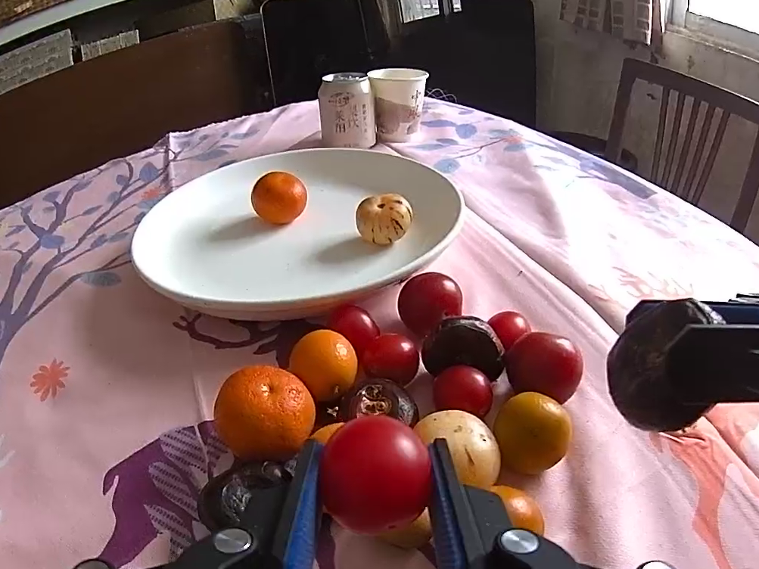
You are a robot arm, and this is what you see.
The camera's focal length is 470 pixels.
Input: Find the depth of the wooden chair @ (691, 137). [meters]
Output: 0.71 meters
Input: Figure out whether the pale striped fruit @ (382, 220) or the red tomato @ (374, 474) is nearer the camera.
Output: The red tomato
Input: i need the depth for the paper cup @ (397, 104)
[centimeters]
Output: 49 centimeters
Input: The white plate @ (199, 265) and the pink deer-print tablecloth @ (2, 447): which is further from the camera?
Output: The white plate
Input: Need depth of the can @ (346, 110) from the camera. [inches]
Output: 19 inches
